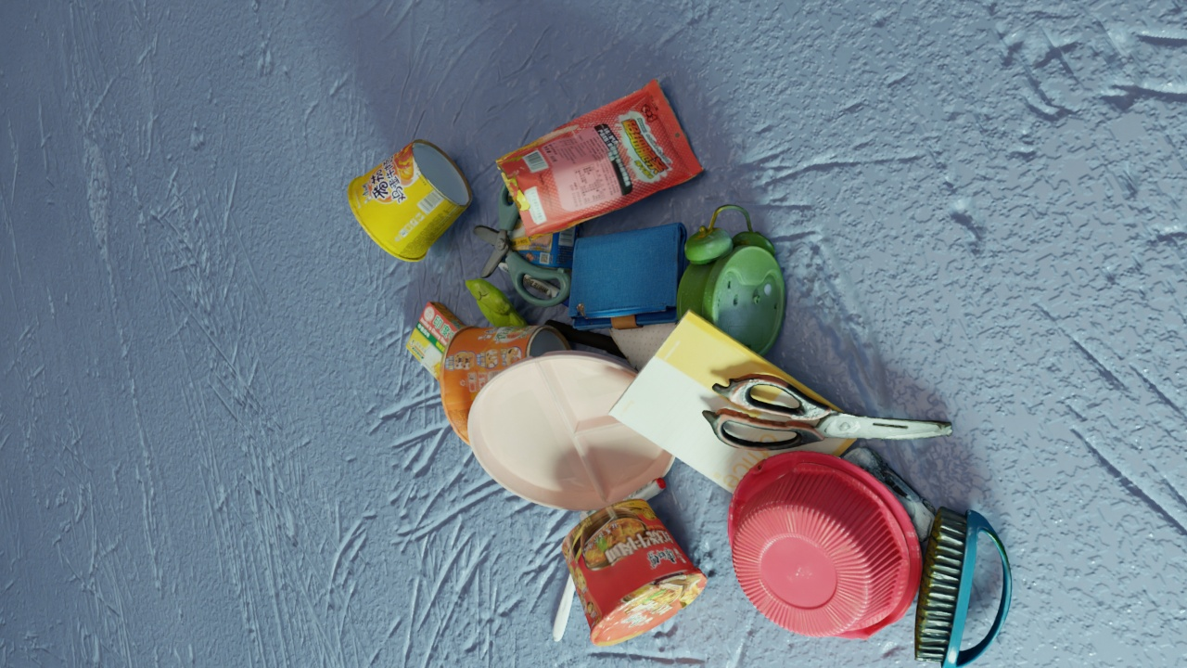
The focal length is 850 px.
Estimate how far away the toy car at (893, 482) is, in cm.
79.9
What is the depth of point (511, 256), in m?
0.989
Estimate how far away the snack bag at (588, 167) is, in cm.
93.9
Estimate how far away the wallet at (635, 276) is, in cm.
89.8
